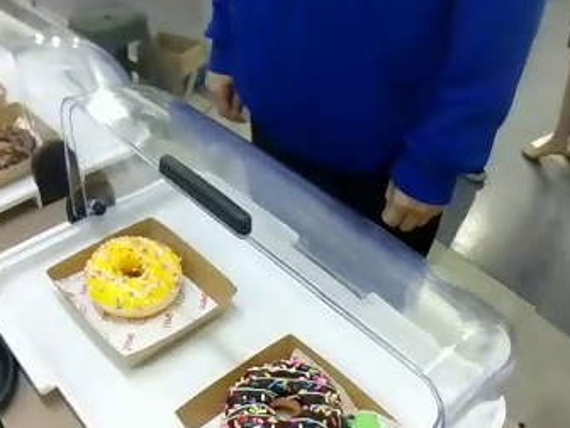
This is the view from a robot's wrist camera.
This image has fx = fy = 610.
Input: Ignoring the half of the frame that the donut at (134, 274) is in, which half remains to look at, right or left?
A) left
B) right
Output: B
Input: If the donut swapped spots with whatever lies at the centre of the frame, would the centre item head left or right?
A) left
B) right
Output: A
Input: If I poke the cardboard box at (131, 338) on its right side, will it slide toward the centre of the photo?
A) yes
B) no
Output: B
